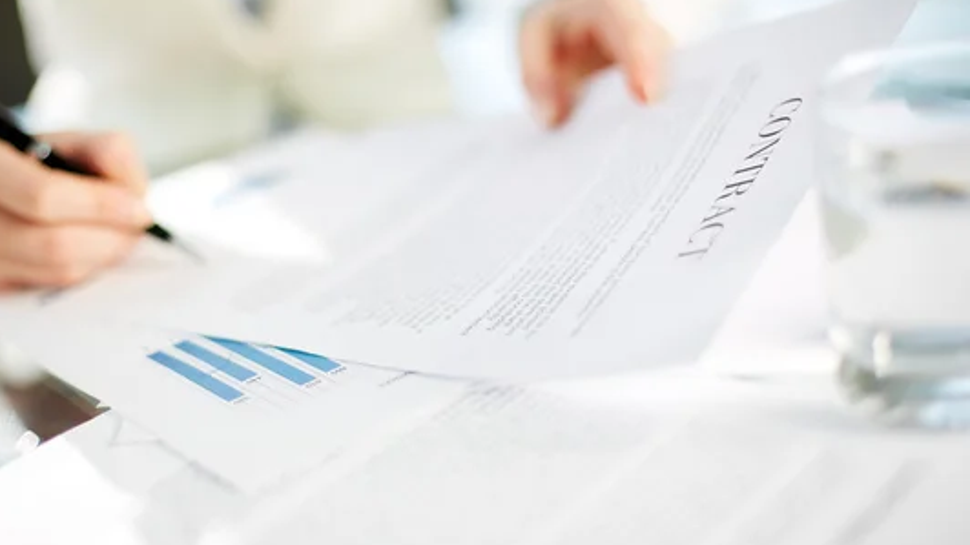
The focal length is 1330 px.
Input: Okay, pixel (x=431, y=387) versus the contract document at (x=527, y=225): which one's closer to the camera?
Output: pixel (x=431, y=387)
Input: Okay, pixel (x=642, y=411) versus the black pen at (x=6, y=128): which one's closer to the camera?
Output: pixel (x=642, y=411)
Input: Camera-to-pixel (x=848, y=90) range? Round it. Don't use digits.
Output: forty centimetres
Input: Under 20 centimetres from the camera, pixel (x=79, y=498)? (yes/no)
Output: no
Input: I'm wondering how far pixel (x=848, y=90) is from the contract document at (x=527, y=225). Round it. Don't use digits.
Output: fifteen centimetres
